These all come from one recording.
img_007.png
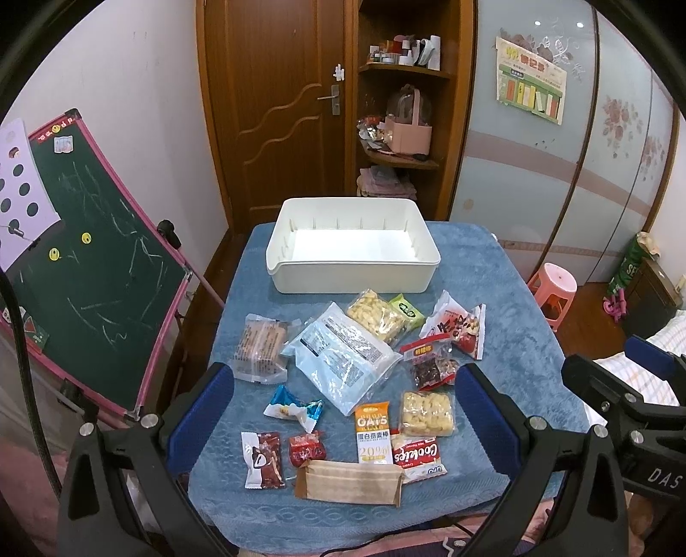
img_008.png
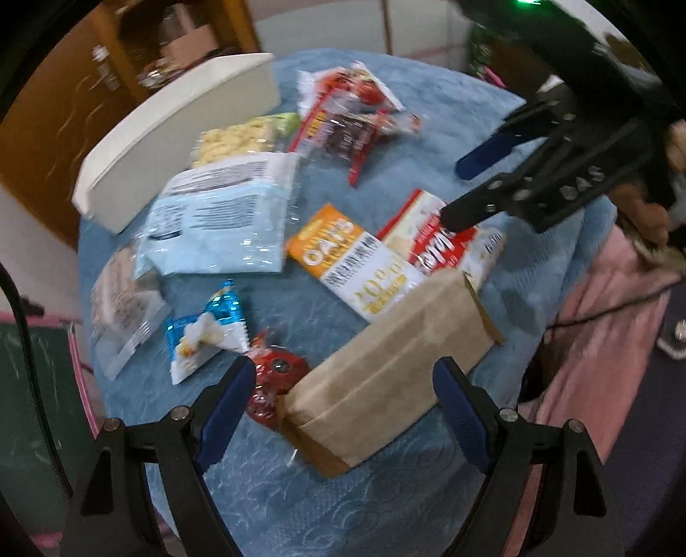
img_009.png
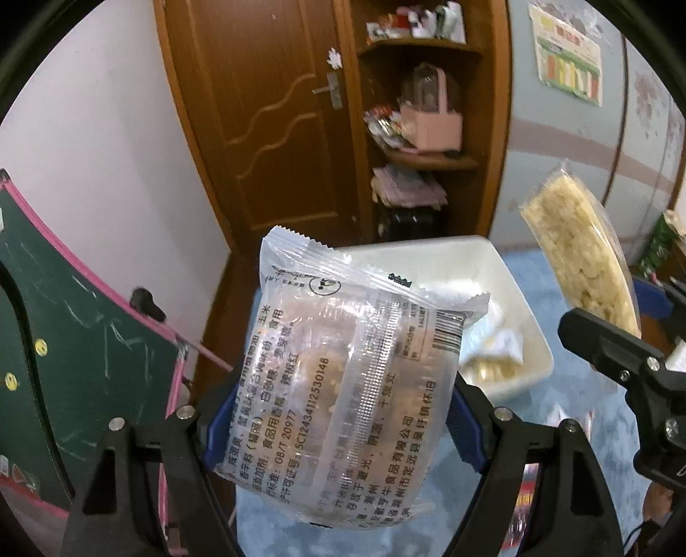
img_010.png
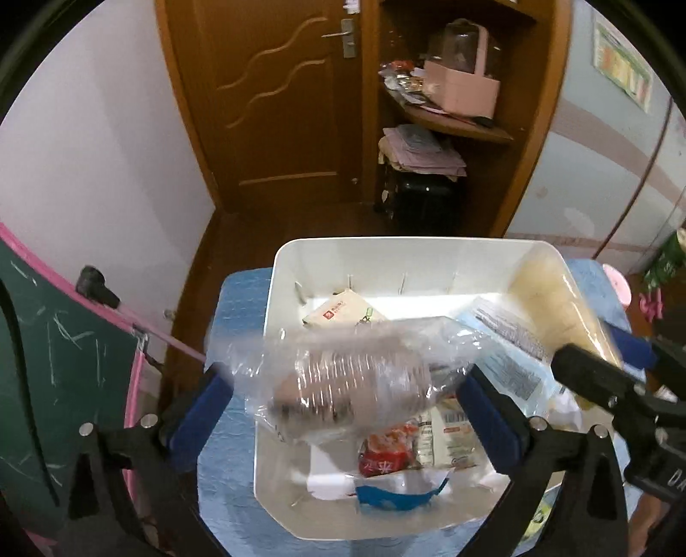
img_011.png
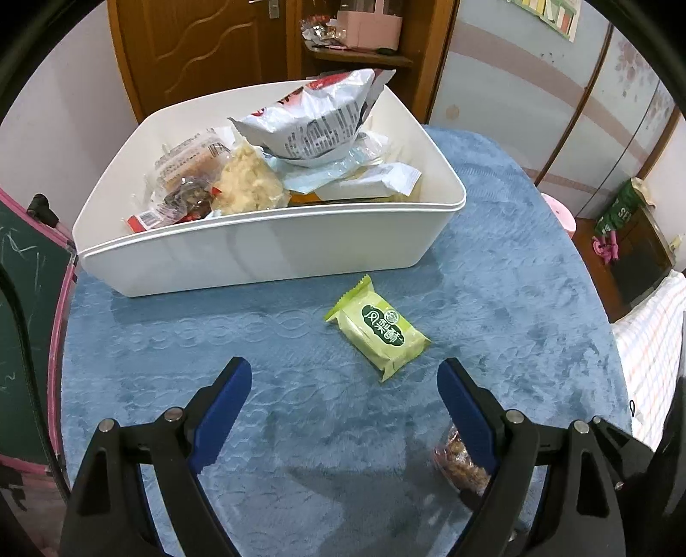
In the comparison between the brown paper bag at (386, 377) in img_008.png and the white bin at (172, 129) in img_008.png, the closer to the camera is the brown paper bag.
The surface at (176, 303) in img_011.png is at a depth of 19.6 cm.
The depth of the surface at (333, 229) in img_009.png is 158.5 cm.
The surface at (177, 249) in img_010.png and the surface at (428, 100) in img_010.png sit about 115.5 cm from each other.
